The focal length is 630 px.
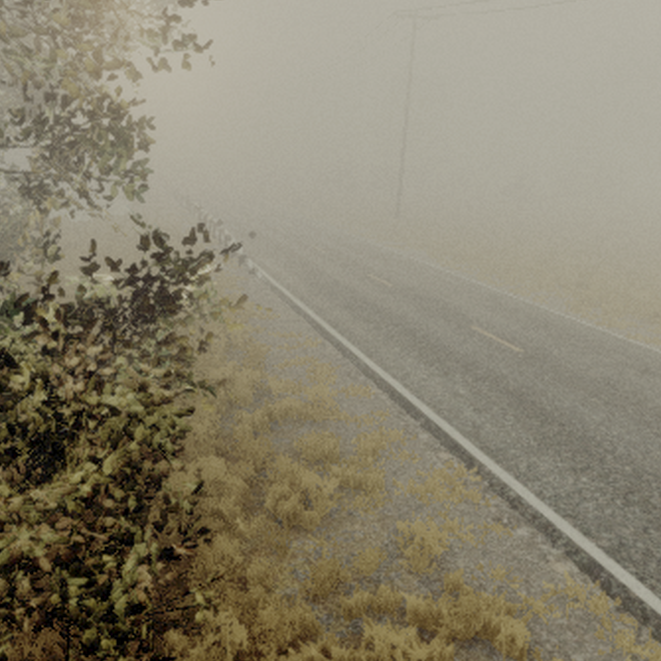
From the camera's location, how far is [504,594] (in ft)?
22.4

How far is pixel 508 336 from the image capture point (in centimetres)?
1634

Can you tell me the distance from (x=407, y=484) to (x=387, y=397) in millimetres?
3400

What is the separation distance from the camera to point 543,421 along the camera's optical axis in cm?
1129

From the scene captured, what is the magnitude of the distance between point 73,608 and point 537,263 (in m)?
24.8

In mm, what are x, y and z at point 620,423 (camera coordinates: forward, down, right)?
(11270, 1645, 4974)

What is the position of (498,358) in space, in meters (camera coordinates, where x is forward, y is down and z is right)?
(14.59, 0.67, 3.73)

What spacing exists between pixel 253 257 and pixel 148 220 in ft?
43.9

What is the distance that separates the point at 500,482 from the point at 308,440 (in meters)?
2.89

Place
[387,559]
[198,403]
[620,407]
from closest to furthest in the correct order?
[387,559] → [198,403] → [620,407]

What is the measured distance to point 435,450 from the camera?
10.5m

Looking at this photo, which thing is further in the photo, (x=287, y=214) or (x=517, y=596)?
(x=287, y=214)

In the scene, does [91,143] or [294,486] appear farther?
[91,143]

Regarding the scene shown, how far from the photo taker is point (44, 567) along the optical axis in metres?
4.22

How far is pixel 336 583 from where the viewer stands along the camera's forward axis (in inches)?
270

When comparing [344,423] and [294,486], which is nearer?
[294,486]

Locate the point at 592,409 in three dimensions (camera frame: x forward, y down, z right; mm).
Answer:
(11837, 1479, 4731)

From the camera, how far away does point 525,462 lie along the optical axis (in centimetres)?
984

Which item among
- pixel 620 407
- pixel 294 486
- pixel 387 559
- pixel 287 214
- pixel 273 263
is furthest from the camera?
pixel 287 214

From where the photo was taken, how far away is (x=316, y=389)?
11.3 metres

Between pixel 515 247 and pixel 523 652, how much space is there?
90.1 feet
